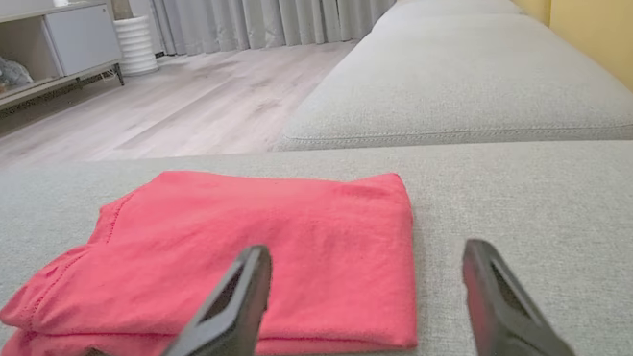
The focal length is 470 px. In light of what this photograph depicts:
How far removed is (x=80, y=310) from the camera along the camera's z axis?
0.24 meters

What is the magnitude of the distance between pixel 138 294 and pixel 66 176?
0.34 m

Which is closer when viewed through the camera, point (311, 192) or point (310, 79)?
point (311, 192)

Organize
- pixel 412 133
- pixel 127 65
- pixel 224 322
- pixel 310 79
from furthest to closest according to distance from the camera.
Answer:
1. pixel 127 65
2. pixel 310 79
3. pixel 412 133
4. pixel 224 322

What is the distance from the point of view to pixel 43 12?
255.6 cm

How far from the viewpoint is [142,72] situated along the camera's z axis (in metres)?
3.43

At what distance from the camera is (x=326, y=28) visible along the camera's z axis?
149.93 inches

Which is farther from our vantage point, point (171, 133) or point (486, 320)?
point (171, 133)

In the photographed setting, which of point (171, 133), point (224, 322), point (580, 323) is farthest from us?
point (171, 133)

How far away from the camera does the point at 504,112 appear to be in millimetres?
625

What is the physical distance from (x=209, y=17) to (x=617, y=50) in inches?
140.07

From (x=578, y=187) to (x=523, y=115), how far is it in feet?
1.02

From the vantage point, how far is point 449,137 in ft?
2.05

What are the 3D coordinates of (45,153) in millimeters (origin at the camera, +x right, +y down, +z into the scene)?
(-1083, -95, 2010)

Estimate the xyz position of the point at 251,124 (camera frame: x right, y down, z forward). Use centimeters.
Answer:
(-26.3, -21.7, 200.4)

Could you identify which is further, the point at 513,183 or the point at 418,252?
the point at 513,183

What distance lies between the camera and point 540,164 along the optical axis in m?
0.38

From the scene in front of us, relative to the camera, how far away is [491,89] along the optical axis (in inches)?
26.63

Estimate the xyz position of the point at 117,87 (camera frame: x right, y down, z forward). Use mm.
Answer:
(-1217, -549, 3094)

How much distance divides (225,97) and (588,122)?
209.7cm

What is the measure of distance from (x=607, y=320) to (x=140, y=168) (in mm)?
465

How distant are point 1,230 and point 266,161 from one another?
234mm

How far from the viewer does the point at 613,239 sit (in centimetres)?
26.5
